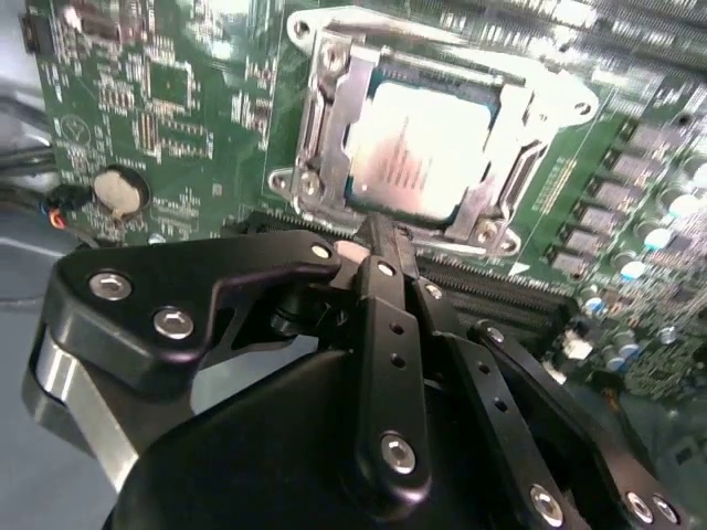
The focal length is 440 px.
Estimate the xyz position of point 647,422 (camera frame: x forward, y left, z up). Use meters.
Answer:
(0.205, -0.141, -0.076)

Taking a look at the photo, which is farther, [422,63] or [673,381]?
[673,381]

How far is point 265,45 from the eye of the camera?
147 millimetres

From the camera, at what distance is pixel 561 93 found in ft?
0.461

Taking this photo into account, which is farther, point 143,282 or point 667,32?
point 667,32

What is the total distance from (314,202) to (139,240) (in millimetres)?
91

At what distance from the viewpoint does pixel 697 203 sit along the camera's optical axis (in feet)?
0.513

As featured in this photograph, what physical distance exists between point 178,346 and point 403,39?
118 mm

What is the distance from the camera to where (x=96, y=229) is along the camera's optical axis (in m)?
0.205

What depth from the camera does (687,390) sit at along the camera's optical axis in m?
0.204

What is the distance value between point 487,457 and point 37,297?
0.626ft

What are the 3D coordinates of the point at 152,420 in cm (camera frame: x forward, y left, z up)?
(6.6, 3.0, -2.4)

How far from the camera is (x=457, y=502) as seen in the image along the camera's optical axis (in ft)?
0.222

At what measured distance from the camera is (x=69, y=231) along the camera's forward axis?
0.691 feet

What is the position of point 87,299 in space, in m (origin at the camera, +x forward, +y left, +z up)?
(0.066, 0.040, -0.006)

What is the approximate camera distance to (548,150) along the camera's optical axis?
15.4 cm

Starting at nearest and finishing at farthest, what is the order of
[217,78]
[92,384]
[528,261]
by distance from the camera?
[92,384] → [217,78] → [528,261]

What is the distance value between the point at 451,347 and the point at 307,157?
0.311ft

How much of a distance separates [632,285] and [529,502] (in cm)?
14.9

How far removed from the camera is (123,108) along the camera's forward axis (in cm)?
16.8

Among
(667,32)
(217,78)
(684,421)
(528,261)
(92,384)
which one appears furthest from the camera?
(684,421)

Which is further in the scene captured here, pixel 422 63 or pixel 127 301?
pixel 422 63

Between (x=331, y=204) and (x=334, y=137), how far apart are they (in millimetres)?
28
